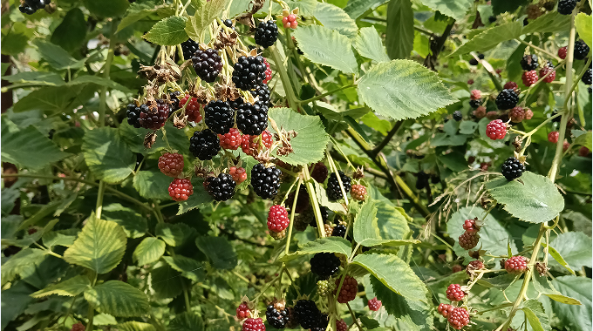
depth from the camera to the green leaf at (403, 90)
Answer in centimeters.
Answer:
38 centimeters
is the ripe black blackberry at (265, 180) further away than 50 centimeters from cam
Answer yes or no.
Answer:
no
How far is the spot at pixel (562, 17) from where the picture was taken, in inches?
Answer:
19 inches
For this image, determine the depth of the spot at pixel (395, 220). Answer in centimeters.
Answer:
41 centimeters
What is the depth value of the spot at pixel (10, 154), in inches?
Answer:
20 inches
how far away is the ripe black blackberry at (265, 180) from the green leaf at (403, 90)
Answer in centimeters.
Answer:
12 centimeters
